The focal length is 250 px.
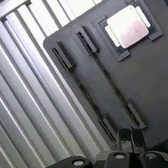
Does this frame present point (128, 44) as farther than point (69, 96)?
No

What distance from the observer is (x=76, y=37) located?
29.6 cm

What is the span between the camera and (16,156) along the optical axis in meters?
0.369

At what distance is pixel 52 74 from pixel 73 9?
8.9cm

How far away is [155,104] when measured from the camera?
318mm

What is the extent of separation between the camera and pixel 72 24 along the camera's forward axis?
1.046 ft

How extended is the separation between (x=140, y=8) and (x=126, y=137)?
196 mm

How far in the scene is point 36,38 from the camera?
1.106 ft

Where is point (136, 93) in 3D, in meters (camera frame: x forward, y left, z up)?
(0.319, -0.067, -0.011)

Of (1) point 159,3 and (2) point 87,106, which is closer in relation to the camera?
(1) point 159,3

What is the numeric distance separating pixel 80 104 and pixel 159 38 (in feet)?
0.442

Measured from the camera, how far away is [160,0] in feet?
0.968

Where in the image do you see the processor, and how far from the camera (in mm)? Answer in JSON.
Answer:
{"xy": [128, 27], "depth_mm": 293}

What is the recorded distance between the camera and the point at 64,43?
324 mm

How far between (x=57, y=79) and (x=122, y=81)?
0.287 ft

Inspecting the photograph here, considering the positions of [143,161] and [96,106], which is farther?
[96,106]

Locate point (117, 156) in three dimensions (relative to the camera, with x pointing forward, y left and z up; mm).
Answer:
(113, -15, -32)

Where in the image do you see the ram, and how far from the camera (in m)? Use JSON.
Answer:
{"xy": [112, 82], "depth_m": 0.320}

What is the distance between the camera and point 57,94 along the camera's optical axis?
0.345 m
